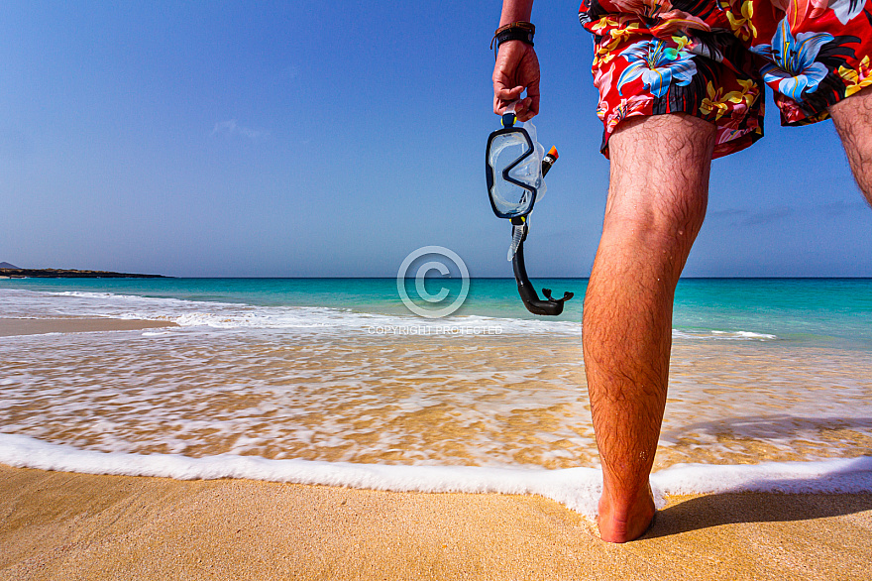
Please give distance of the mask lens at <518, 173> from the snorkel mask at <518, 197>. In centimetres, please. Number only. 4.6
How big is the mask lens at <518, 173> along its longest side in centimetres? Number only. 15.4
Give me the longest visible dimension of the snorkel mask at <518, 197>. In centimetres, please. Number only. 37.1
